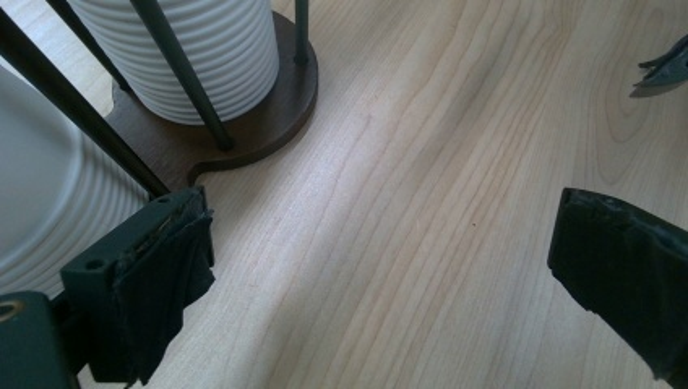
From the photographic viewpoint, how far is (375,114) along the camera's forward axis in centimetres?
19.6

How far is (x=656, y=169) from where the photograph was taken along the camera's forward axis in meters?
0.19

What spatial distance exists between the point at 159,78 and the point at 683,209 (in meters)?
0.26

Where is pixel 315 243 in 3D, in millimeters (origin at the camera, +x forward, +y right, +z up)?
(165, -13, -23)

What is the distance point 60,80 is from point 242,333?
0.363 ft

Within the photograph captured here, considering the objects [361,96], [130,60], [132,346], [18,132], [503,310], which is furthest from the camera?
[361,96]

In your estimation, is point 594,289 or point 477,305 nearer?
point 594,289

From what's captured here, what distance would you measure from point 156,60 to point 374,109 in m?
0.11

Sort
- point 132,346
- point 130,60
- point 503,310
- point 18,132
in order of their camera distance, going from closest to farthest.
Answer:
1. point 132,346
2. point 18,132
3. point 130,60
4. point 503,310

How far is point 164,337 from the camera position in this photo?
0.07 meters

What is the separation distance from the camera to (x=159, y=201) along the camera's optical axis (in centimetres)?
8.3

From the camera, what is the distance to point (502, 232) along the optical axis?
0.17 meters

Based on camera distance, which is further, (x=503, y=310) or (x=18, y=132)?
(x=503, y=310)

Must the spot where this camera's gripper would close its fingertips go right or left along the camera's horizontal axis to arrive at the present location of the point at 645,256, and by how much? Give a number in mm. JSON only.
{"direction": "right", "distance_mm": 46}

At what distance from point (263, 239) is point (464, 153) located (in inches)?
4.48

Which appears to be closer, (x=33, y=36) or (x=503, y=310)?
(x=503, y=310)

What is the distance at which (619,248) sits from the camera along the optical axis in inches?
2.70

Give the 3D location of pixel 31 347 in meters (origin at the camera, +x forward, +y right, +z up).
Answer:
(0.049, -0.044, -0.021)

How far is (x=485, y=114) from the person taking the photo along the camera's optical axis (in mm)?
200

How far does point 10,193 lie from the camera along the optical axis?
0.09 metres

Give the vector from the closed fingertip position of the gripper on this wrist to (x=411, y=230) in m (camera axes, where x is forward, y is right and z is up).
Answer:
(0.057, 0.023, -0.010)

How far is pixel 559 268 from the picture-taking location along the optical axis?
0.08m

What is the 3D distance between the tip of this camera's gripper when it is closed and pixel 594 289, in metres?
0.06

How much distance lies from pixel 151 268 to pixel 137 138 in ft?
0.42

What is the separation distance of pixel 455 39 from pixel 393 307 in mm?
169

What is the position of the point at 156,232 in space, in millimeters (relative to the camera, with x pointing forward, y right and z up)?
(70, -38, -8)

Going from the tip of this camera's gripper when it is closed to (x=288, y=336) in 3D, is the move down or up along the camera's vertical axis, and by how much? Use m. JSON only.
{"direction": "down", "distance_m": 0.053}
